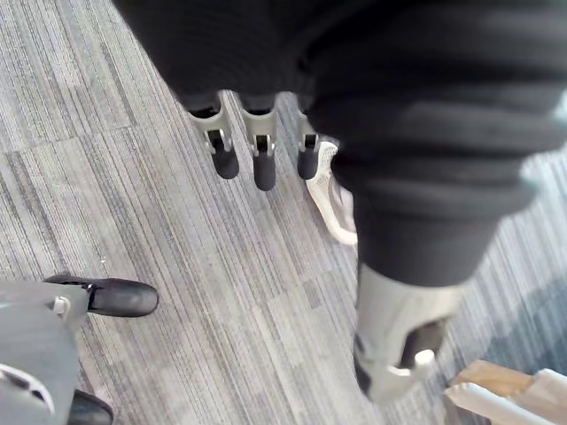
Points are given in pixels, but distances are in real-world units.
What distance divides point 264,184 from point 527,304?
4.075 feet

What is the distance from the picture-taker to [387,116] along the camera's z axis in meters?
0.049

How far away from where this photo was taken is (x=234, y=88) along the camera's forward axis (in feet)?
0.265

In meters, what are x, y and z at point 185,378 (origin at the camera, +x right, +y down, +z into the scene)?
(-0.209, 0.319, 0.537)

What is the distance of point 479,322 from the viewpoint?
2.850 ft

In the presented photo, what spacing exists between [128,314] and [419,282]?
592 millimetres

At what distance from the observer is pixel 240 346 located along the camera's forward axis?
58.1 centimetres

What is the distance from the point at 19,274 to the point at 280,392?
21.87 inches

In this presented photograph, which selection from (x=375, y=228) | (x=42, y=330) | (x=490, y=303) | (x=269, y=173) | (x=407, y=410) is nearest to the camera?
(x=375, y=228)

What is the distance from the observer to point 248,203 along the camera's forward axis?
2.044 ft

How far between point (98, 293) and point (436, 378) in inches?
34.84

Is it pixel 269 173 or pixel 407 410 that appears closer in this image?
pixel 269 173

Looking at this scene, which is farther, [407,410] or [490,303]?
[490,303]

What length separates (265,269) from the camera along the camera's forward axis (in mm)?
619

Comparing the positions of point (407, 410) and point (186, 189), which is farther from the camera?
point (407, 410)

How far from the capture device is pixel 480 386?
2.438 feet

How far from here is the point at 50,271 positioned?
1.574ft

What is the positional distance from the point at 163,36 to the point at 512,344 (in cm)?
126.7

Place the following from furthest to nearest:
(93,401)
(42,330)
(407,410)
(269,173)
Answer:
(407,410) → (93,401) → (42,330) → (269,173)

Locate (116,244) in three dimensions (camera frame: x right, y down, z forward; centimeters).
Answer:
(-33.6, 4.9, 52.0)

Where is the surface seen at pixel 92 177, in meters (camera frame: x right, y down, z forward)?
(-0.381, -0.081, 0.519)

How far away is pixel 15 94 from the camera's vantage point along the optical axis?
0.489 metres

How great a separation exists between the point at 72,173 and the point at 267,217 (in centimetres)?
39.1
